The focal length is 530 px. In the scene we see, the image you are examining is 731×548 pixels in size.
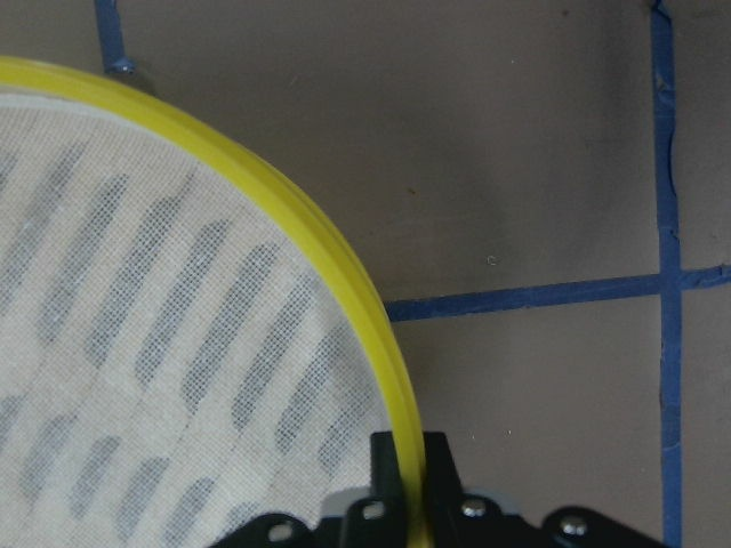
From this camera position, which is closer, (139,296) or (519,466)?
(139,296)

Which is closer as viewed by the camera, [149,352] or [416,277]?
[149,352]

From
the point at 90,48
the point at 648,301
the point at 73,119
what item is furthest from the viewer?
the point at 648,301

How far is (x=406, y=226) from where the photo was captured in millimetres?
244

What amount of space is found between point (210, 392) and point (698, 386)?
0.760ft

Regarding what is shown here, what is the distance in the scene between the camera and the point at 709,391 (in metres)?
0.259

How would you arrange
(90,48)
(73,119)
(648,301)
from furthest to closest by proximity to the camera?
(648,301) → (90,48) → (73,119)

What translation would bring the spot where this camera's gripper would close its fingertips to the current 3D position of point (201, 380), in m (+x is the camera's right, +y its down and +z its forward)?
(-0.064, -0.026, 0.004)

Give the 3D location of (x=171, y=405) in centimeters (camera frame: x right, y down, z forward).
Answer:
(-6.3, 4.3, 16.6)

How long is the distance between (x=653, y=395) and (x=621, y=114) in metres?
0.136

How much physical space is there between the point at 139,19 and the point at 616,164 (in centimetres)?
22.1

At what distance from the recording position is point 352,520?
11.0 centimetres

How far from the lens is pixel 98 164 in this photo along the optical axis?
0.149 metres

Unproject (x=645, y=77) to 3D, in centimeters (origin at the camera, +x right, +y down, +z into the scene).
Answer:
(12.3, -8.7, 23.7)

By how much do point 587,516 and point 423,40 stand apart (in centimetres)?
19.8

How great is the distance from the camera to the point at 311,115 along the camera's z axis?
0.236 m

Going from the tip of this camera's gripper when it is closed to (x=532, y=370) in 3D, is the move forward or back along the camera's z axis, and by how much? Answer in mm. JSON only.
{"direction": "forward", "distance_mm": 96}

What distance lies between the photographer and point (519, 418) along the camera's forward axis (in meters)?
0.259

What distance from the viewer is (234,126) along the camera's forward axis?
9.27 inches

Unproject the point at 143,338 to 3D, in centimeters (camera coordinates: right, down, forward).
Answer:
(-7.0, 2.1, 16.2)

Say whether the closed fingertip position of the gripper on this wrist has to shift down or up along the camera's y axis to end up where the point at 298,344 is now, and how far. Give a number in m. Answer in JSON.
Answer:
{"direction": "up", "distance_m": 0.038}

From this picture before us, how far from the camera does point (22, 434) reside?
6.54 inches

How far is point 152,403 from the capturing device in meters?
0.166

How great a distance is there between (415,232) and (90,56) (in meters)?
0.162

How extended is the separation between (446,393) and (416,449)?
0.128 m

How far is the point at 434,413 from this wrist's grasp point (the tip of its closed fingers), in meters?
0.100

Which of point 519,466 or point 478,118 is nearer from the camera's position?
point 478,118
